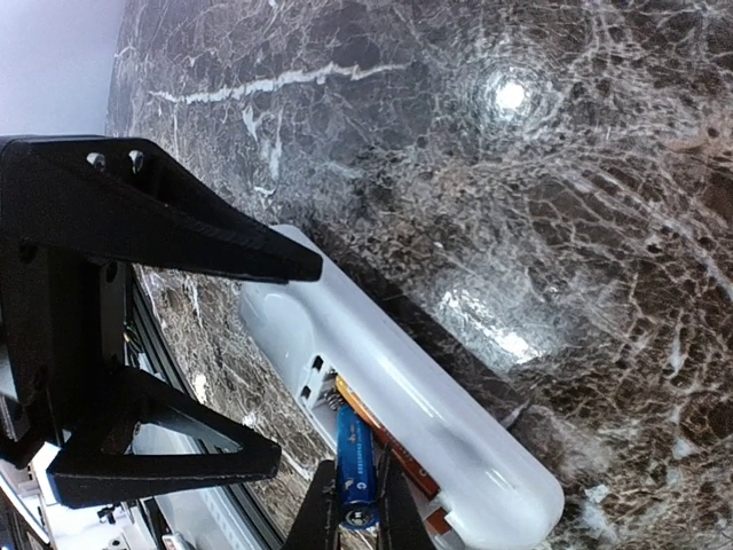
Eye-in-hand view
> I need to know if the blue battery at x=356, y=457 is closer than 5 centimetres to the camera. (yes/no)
No
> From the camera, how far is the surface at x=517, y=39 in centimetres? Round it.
~8 centimetres
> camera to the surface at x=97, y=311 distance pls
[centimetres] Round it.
~12 centimetres
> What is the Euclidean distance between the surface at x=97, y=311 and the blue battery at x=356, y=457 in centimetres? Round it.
~10 centimetres
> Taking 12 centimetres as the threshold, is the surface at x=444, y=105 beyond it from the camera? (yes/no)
No
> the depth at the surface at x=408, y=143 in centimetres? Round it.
~10 centimetres
